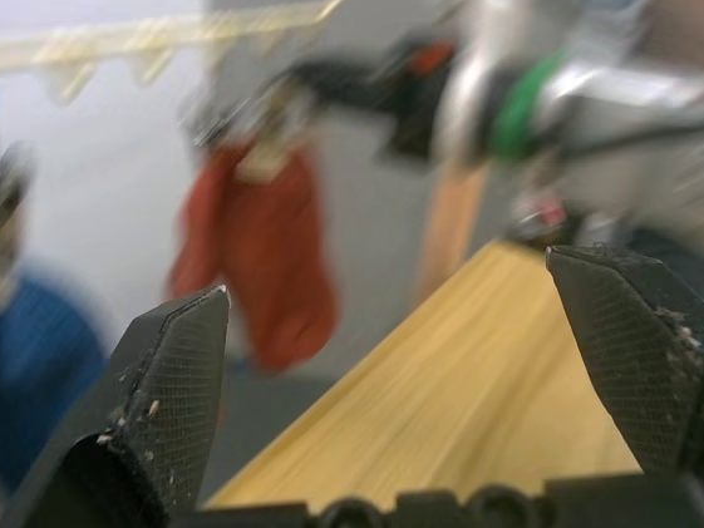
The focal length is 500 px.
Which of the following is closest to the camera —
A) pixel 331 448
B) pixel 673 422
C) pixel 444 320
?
pixel 673 422

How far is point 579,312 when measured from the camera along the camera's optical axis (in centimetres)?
9.8

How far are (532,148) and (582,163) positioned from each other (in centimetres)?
2.3

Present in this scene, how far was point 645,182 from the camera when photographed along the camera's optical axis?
0.679 feet

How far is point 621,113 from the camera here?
0.663 ft

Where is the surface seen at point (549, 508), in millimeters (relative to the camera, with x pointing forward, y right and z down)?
(52, 21, 26)

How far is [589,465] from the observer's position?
0.333m

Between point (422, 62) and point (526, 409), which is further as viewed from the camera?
point (526, 409)

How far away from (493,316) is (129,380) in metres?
0.422

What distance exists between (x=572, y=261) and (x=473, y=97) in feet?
0.493

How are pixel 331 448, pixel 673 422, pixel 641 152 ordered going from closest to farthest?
pixel 673 422
pixel 641 152
pixel 331 448

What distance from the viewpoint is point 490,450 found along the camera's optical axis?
1.086 feet

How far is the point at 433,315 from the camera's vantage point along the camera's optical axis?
0.445m

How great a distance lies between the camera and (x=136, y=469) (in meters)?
0.064

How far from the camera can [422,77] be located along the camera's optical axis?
238 mm

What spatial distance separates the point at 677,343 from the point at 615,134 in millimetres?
167

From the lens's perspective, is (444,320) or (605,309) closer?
(605,309)

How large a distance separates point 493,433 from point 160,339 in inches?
12.39

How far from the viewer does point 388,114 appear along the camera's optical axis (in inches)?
9.86

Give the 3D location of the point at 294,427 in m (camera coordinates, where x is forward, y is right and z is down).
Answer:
(0.325, -0.038, 0.106)

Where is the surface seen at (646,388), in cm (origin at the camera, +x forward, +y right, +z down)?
(7.5, 4.4, 1.9)

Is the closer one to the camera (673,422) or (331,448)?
(673,422)
